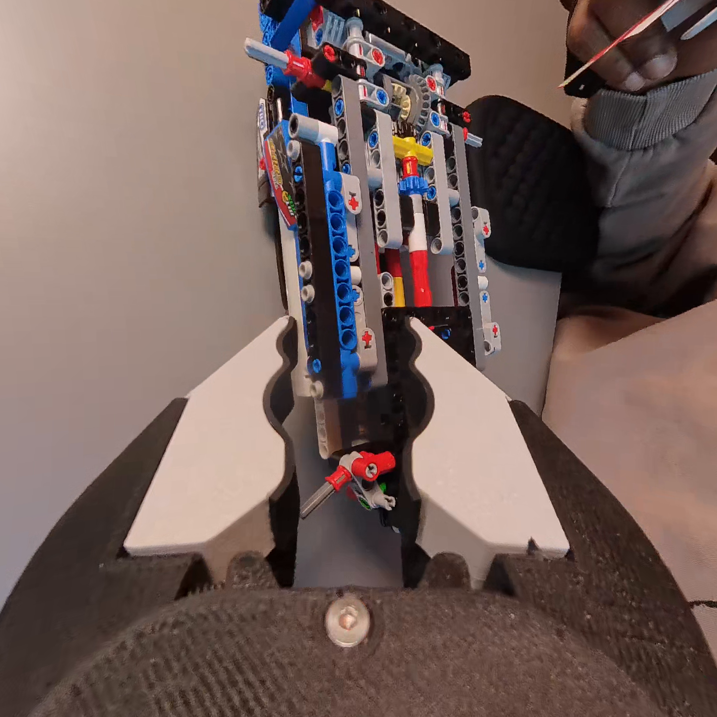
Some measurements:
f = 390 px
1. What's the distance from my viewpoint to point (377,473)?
about 14.3 cm
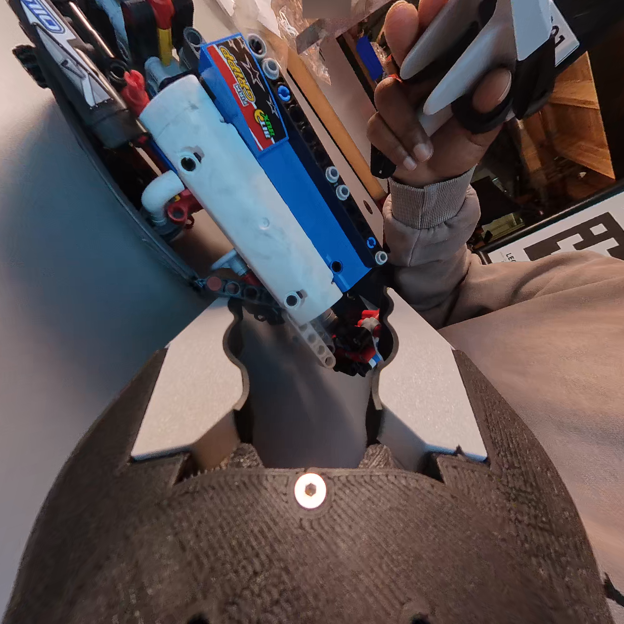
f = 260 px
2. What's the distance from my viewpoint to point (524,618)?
about 3.7 cm
